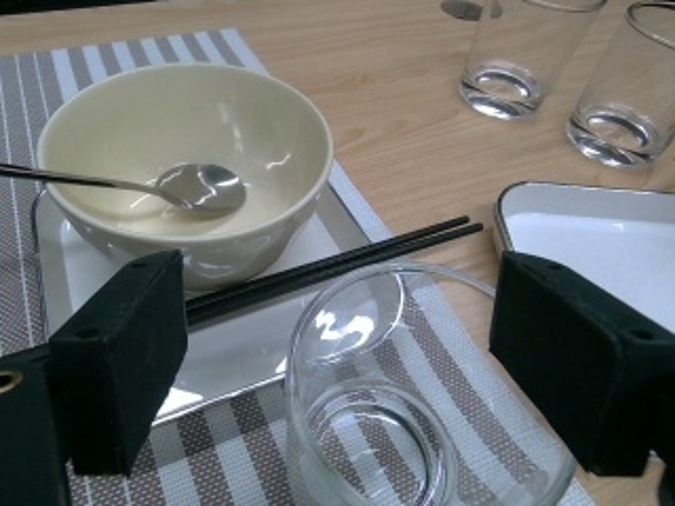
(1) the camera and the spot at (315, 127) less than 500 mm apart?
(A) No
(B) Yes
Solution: (B)
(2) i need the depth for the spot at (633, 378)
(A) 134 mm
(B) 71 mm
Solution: (B)
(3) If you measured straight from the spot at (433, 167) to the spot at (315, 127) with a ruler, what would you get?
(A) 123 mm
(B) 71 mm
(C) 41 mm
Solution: (A)
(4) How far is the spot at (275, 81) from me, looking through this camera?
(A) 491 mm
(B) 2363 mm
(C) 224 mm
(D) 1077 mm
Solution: (C)
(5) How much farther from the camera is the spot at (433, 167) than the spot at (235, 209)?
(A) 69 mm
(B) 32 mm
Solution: (A)
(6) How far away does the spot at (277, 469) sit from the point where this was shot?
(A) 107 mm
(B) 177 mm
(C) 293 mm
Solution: (B)
